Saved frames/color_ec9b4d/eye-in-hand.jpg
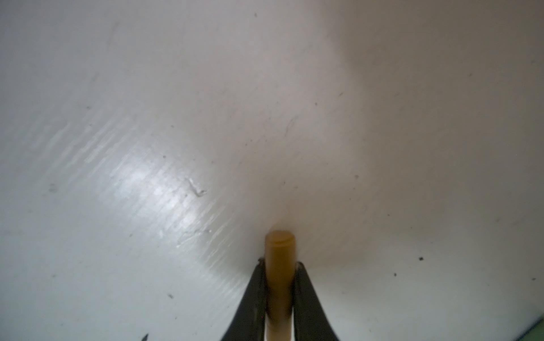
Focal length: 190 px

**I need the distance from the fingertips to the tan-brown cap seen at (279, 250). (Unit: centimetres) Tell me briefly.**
Estimated at 2.1 centimeters.

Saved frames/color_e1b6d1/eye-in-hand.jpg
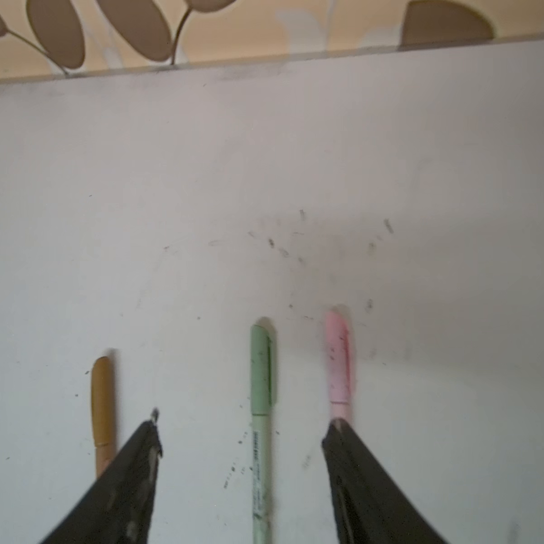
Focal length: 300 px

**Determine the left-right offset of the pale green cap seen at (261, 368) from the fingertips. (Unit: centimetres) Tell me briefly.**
1.6 centimeters right or so.

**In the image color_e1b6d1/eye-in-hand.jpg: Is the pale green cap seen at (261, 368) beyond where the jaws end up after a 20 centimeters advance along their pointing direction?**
no

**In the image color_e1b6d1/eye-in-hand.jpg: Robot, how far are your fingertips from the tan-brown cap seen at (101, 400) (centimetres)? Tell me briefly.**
It measures 18.4 centimeters.

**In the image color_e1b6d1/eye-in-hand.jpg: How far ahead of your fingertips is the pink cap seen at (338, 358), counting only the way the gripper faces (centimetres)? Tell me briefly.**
10.0 centimeters from the fingertips.

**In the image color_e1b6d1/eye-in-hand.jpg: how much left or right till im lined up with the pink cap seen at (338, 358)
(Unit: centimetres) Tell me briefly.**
Roughly 6.9 centimeters right.

